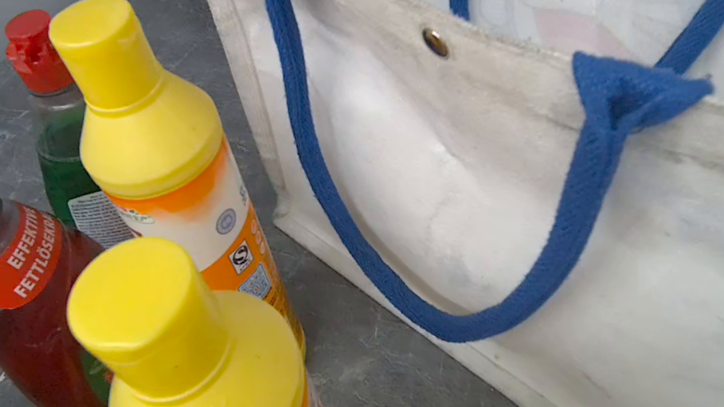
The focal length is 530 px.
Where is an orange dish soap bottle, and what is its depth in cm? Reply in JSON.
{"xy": [156, 155], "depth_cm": 19.5}
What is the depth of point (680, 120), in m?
0.14
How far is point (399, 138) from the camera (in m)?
0.26
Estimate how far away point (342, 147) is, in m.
0.29
